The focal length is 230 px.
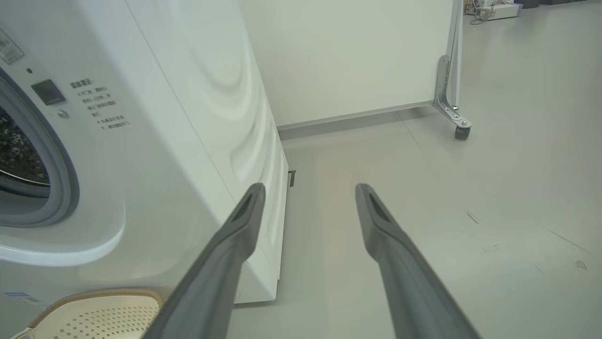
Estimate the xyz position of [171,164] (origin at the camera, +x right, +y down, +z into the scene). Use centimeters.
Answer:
(-13.8, -2.3, 25.0)

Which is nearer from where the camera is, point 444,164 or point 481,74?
point 444,164

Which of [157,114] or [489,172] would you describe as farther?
[489,172]

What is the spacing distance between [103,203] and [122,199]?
0.210 ft

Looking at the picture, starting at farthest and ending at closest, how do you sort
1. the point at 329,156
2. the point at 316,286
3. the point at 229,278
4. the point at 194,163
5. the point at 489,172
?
1. the point at 329,156
2. the point at 489,172
3. the point at 316,286
4. the point at 194,163
5. the point at 229,278

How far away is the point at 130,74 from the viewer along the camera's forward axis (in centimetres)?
20.2

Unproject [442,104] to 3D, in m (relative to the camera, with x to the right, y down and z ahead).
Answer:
(0.572, -0.320, 0.890)

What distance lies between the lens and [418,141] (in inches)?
33.88

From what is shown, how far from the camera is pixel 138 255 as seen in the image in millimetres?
361

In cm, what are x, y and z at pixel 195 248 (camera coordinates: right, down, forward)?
(-15.6, 9.6, 35.0)

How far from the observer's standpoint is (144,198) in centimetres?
28.1

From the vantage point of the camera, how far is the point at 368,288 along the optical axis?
491 mm

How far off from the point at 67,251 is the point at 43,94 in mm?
312

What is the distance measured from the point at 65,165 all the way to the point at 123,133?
13.1 cm

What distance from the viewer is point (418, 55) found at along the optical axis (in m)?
0.793

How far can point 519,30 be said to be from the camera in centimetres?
169.4

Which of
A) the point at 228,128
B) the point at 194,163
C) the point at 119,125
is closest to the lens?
the point at 119,125

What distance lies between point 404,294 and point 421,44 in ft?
3.162

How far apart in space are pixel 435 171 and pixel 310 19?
0.627 meters

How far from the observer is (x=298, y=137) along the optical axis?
1.145 metres

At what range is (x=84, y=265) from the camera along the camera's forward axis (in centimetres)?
38.6

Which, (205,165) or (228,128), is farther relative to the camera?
(228,128)

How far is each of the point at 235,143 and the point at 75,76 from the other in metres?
0.233
